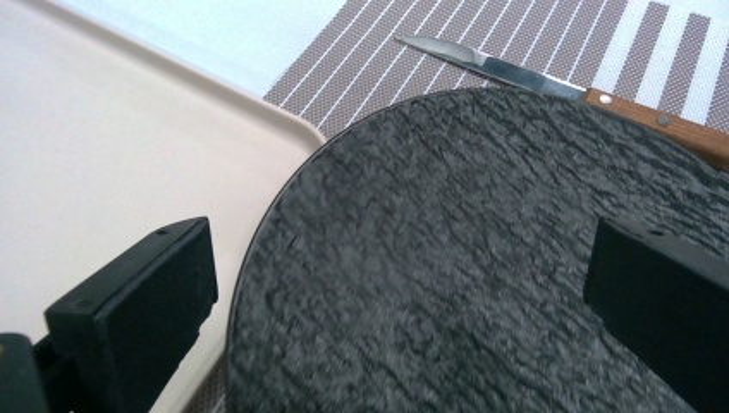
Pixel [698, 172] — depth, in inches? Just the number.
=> 6.0
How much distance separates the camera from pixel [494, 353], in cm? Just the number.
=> 13.6
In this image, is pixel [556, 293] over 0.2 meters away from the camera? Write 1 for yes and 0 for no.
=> 0
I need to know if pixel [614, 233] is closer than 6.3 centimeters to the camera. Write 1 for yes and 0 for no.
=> 0
